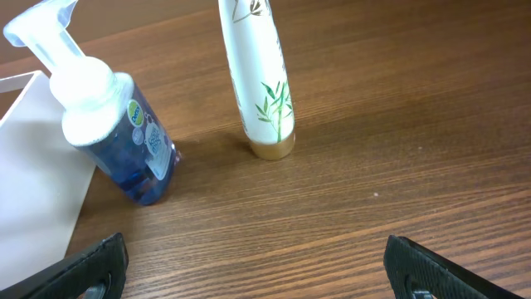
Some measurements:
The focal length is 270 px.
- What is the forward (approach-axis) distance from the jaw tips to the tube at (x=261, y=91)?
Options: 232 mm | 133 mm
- 133 mm
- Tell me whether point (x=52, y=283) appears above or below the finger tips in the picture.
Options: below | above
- below
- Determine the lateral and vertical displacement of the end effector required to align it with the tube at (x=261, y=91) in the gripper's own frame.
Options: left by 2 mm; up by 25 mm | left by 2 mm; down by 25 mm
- left by 2 mm; up by 25 mm
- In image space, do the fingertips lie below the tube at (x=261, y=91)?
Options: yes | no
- yes
